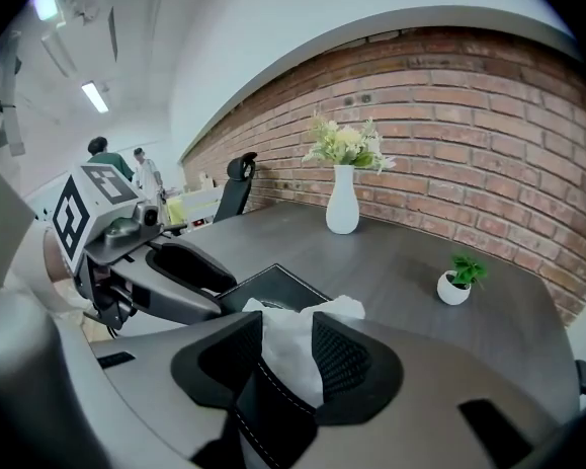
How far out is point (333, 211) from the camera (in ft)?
1.486

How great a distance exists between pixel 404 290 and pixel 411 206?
34.5 cm

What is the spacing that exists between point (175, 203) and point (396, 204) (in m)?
1.721

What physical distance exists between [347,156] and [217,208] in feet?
3.862

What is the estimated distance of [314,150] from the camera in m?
0.430

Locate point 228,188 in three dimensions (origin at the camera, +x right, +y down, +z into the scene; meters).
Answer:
(-0.444, -0.314, 0.977)

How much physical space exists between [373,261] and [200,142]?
2282 mm

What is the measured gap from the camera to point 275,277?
177 millimetres

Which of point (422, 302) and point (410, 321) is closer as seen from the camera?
point (410, 321)

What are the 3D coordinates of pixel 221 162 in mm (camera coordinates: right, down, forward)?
(-722, -729, 1373)

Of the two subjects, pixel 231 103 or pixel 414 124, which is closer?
pixel 414 124

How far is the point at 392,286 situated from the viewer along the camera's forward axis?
0.852 ft

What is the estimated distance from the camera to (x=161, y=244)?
13.1 cm

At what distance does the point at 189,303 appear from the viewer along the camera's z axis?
0.324ft

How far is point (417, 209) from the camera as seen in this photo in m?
0.434

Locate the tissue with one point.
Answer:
(290,354)

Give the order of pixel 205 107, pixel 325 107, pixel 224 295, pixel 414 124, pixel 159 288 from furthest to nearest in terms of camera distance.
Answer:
1. pixel 205 107
2. pixel 325 107
3. pixel 414 124
4. pixel 224 295
5. pixel 159 288

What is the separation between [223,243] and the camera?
0.464 m
